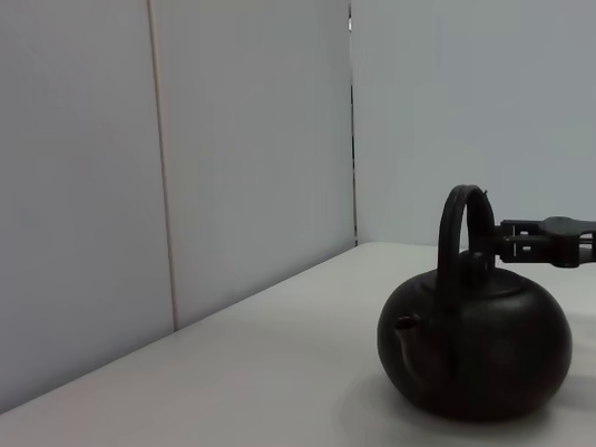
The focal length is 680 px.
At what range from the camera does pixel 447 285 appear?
45.0 cm

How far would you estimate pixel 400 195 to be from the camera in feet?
3.210

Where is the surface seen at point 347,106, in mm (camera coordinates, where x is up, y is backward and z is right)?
(167, -966, 70)

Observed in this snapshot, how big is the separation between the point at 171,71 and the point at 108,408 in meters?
0.314

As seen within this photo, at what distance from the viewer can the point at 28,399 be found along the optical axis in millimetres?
546

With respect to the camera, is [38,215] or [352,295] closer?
[38,215]

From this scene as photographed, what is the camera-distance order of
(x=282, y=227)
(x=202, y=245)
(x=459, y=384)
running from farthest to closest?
(x=282, y=227)
(x=202, y=245)
(x=459, y=384)

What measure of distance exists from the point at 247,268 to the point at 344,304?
125 millimetres

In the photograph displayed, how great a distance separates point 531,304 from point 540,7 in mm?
506

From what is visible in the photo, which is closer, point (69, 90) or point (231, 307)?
point (69, 90)

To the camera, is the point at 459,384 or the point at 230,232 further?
the point at 230,232

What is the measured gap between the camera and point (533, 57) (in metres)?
0.846

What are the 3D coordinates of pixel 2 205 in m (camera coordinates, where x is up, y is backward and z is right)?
(0.013, -0.511, -0.220)

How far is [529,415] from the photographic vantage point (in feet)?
1.560

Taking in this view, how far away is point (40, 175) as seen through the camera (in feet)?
1.759

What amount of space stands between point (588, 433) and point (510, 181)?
0.495 m

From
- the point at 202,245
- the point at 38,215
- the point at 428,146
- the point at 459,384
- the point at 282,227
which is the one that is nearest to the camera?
the point at 459,384

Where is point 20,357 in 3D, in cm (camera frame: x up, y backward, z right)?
(-10.4, -53.6, -21.6)

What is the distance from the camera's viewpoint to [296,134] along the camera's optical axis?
855mm

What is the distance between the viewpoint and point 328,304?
738mm

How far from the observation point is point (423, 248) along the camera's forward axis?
0.969 metres

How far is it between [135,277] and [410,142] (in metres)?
0.474

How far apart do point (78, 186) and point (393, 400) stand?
30.7cm
